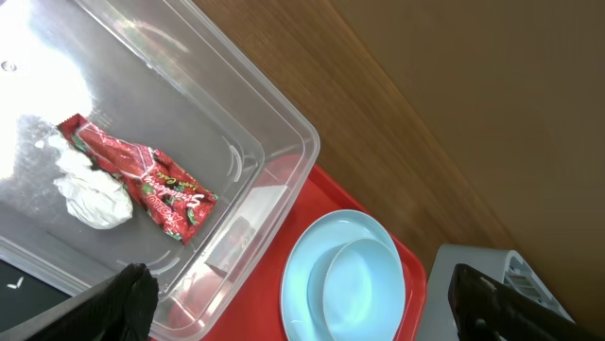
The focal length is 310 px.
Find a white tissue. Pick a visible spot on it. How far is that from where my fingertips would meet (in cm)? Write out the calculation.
Where the fingertips would meet: pixel (300, 280), depth ≈ 9.5 cm
White tissue: pixel (99, 204), depth ≈ 22.4 cm
Forward = object depth - fingertip depth = 22.4 - 9.5 = 12.9 cm
Right of the fingertips ≈ -14.9 cm
Down from the fingertips ≈ -1.0 cm
Straight-line distance = sqrt(forward^2 + right^2 + down^2) = sqrt(12.9^2 + (-14.9)^2 + (-1.0)^2) = 19.7 cm
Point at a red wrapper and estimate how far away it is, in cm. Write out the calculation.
Position in the image: (177, 202)
Edge pixels: (73, 116), (201, 223)
Size in the image = sqrt((201 - 73)^2 + (223 - 116)^2) = 167 px
Physical size ≈ 13.4 cm
Depth = focal length * physical size / size in the image = 310 * 13.4 / 167 = 24.9 cm
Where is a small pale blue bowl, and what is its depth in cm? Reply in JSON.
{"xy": [355, 289], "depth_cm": 38.3}
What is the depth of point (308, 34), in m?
0.420
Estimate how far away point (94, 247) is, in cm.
24.6
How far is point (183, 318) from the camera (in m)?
0.204
